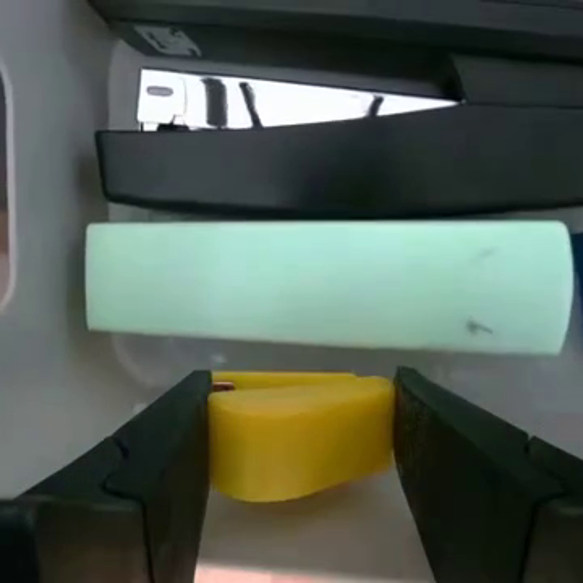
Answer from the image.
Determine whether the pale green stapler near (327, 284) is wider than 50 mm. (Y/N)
N
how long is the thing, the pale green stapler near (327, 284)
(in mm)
112 mm
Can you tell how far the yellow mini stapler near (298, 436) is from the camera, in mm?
88 mm
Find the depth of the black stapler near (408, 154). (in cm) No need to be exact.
13 cm
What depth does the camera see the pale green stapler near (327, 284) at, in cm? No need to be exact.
12 cm
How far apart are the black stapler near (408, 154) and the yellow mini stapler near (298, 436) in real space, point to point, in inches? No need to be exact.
3 in
